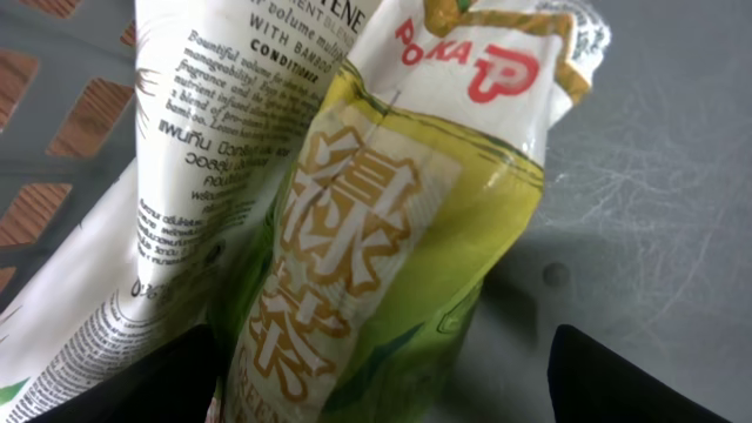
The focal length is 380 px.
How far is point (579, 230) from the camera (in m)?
0.103
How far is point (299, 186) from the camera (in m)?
0.067
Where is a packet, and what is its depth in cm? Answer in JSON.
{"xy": [408, 195], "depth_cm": 5.7}
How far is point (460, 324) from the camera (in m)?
0.075
